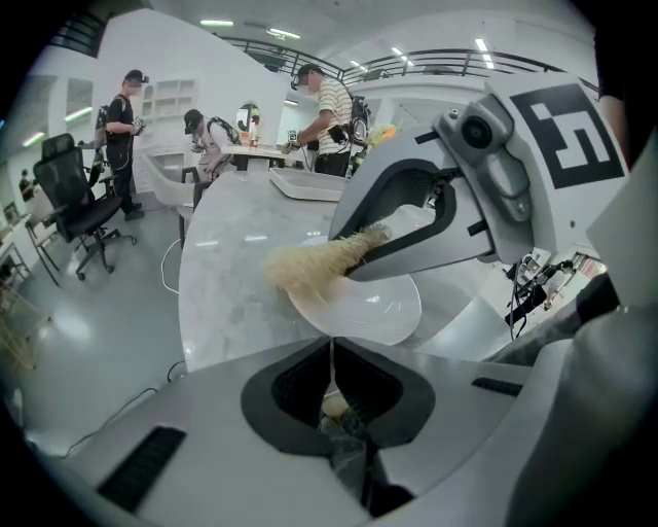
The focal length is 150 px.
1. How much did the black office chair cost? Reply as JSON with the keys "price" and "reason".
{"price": null, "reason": "The photo doesn't show what the chair cost, so I can't tell."}
2. Is pixel x=340, y=245 located more distant from the camera compared to pixel x=283, y=221? (yes/no)
no
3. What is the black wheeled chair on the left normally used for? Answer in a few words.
Sitting at a desk
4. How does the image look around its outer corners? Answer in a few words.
Dark, with black vignetting
5. Distance from camera to the plate at pixel x=370, y=304: does it exceed 7cm? (yes/no)
yes
6. How far is the scrubber at pixel x=308, y=267 from where the picture was taken?
9.8cm
